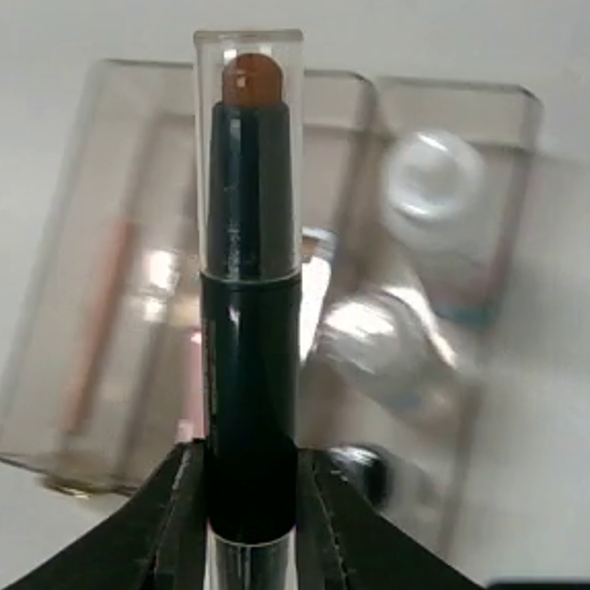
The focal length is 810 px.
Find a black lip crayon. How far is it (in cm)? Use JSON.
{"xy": [249, 70], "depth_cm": 11.0}
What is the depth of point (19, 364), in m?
0.50
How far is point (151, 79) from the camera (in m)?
0.51
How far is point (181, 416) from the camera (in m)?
0.45
